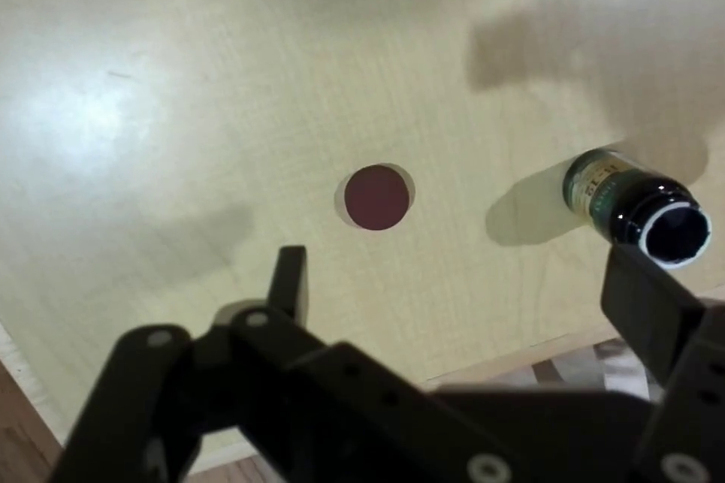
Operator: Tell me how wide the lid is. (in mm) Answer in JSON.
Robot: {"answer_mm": 43}
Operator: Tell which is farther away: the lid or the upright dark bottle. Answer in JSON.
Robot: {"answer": "lid"}
